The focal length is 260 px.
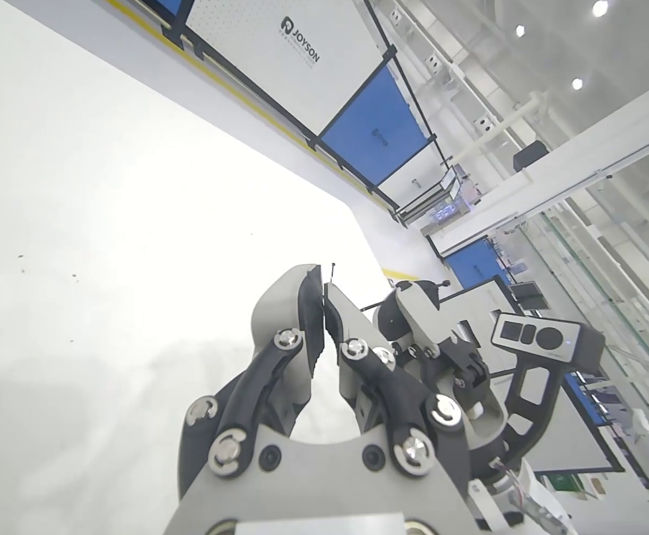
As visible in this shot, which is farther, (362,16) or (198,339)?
(362,16)

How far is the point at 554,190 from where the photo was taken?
3168 mm

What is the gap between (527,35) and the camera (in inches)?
150.03

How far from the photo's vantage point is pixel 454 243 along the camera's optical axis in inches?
157.06

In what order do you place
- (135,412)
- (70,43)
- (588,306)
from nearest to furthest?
(135,412) < (70,43) < (588,306)

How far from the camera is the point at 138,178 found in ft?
0.868

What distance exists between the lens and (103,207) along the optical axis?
223 millimetres

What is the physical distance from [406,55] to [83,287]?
6.528 m

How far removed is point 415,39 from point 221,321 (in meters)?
6.581

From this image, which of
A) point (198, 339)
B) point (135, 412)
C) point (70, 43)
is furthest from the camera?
point (70, 43)

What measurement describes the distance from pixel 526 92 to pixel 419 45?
212.1 cm

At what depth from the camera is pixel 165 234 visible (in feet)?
0.837

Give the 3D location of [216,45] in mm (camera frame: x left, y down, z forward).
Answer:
(739, -1516, 1758)

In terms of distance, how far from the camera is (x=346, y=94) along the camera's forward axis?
2.260 meters

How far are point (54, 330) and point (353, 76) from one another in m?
2.613

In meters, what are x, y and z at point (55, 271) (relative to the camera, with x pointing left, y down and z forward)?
(0.195, 0.003, 0.173)

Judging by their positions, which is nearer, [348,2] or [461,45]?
[348,2]

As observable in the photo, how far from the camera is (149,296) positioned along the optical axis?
0.212 m

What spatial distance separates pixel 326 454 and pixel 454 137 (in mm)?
5740

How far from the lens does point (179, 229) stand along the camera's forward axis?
0.892 feet

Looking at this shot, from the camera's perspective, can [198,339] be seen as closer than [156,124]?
Yes

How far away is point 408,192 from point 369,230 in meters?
1.506

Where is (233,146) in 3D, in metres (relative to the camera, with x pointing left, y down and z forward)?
(0.159, -0.209, 0.438)
